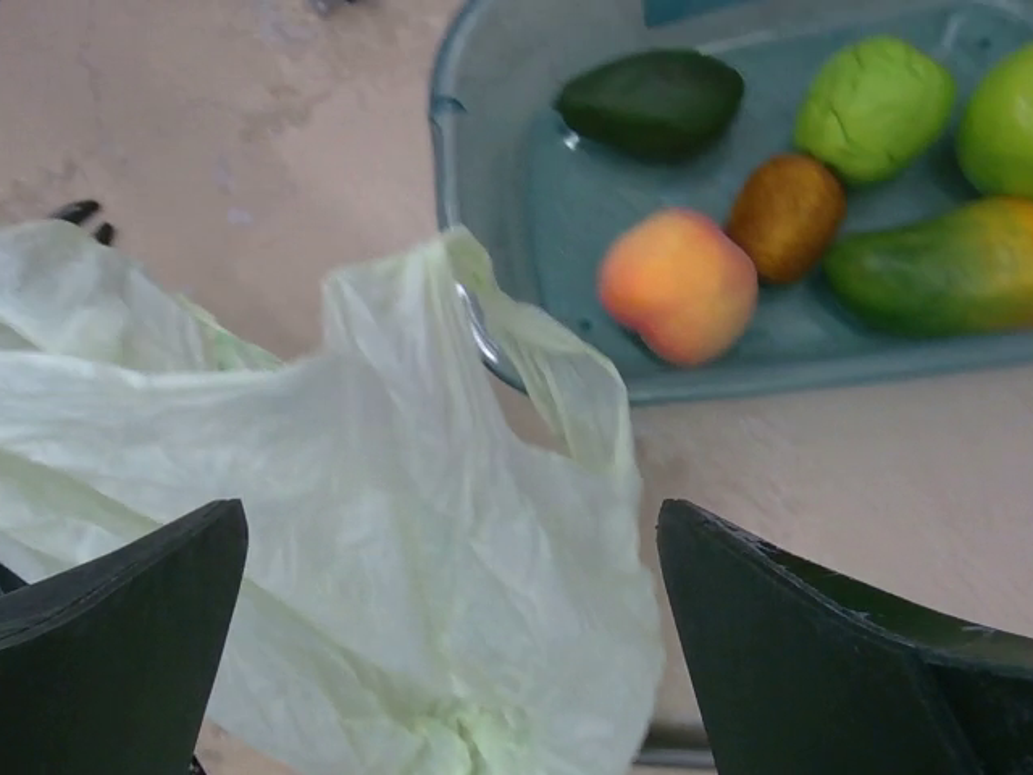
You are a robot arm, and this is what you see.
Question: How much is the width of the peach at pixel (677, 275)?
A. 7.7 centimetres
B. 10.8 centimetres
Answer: A. 7.7 centimetres

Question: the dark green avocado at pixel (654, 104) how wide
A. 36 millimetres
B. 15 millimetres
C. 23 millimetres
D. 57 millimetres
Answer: D. 57 millimetres

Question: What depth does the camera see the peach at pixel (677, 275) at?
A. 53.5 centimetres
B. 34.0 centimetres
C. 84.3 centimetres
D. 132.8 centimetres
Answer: B. 34.0 centimetres

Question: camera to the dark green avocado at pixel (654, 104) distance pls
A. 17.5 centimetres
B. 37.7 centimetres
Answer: B. 37.7 centimetres

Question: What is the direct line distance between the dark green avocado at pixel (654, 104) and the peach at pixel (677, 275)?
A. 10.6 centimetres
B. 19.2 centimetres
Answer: A. 10.6 centimetres

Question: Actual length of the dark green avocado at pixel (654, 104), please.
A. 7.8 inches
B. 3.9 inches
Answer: B. 3.9 inches

